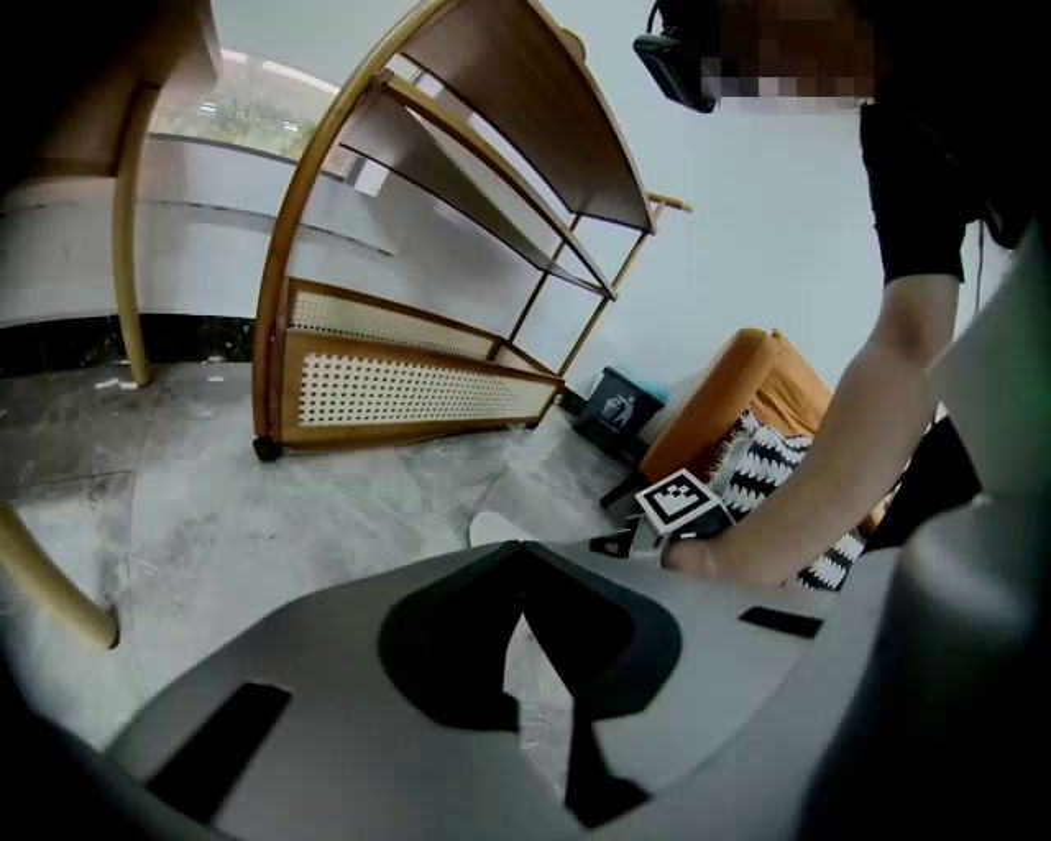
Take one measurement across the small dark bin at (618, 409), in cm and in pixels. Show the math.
Real span ≈ 22.6 cm
Edge pixels: (590, 397), (638, 429)
Apparent span = √((638 - 590)² + (429 - 397)²) = 58 px
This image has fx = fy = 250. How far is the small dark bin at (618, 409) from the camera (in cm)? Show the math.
Depth = focal length × real span / apparent span = 250 × 22.6 / 58 = 97.4 cm
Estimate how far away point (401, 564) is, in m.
0.260
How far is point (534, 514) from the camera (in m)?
0.460
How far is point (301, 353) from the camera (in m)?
0.214
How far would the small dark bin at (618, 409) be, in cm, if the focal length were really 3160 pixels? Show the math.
Depth = focal length × real span / apparent span = 3160 × 22.6 / 58 = 1231.3 cm
